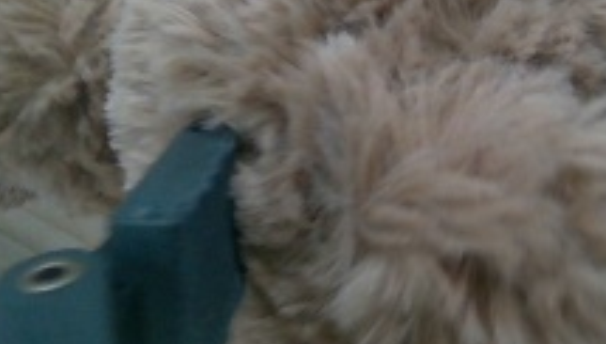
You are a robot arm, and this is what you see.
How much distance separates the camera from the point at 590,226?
74 mm, roughly.
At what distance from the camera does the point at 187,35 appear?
Looks like 96 mm.
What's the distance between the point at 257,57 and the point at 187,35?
I get 14 mm.
